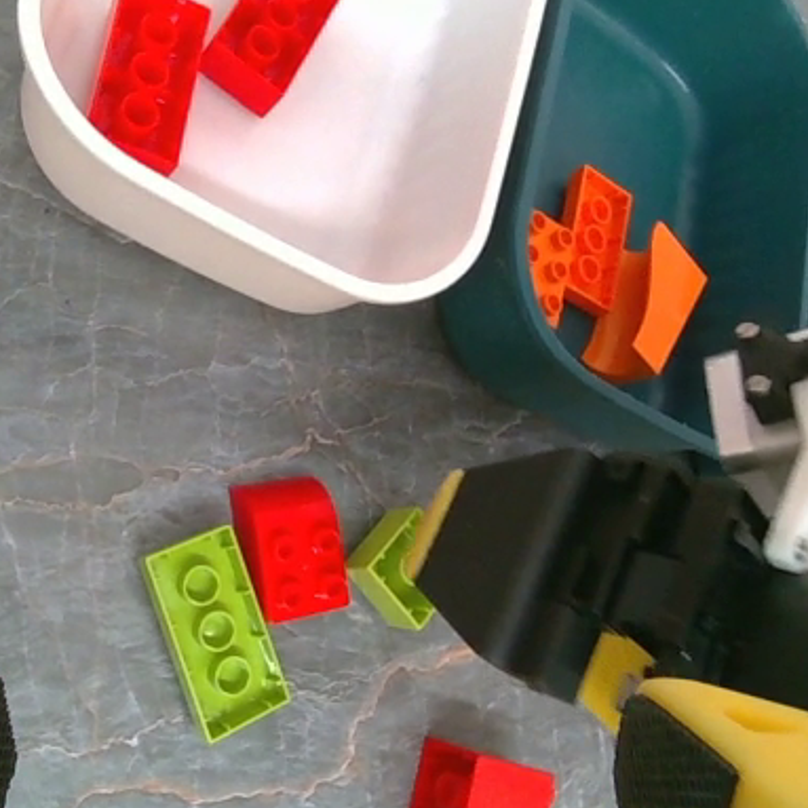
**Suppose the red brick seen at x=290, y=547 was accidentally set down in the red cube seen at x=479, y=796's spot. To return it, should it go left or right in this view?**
Left.

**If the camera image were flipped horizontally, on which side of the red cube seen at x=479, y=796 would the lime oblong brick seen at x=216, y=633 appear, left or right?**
Right.

